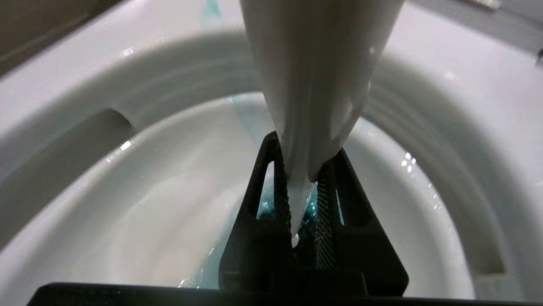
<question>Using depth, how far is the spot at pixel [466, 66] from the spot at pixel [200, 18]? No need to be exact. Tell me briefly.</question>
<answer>Around 7 inches.</answer>
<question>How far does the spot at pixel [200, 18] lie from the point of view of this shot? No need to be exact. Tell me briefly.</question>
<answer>8 inches.</answer>
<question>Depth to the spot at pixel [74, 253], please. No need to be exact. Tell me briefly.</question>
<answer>Close to 9 inches.</answer>
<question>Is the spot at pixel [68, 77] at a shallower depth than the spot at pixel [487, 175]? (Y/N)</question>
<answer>N</answer>
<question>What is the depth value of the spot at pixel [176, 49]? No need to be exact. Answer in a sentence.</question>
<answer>The camera is 8 inches from the spot at pixel [176, 49].</answer>
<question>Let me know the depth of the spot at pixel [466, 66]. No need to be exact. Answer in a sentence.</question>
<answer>It's roughly 6 inches from the lens.</answer>
